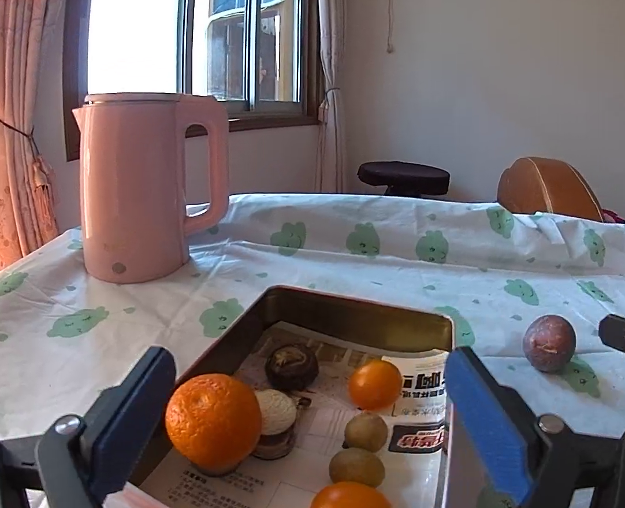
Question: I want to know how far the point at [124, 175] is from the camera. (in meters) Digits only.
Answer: 0.336

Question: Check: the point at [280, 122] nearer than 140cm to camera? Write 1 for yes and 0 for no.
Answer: 0

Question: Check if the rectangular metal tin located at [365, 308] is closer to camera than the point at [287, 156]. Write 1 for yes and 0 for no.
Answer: 1

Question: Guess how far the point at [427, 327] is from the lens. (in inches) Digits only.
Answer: 10.0

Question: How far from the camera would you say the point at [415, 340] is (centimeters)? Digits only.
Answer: 26.4

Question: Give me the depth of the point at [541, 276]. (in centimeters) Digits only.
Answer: 40.8

